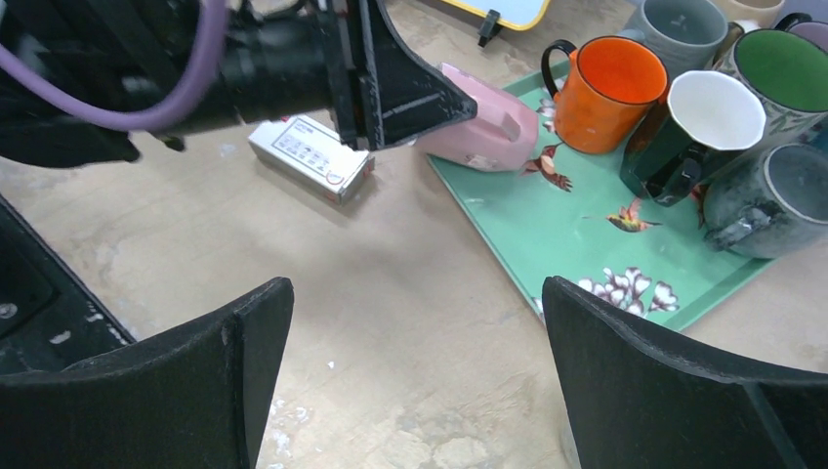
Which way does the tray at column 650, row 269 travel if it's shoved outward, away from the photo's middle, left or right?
right
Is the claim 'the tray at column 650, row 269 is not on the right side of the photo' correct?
no
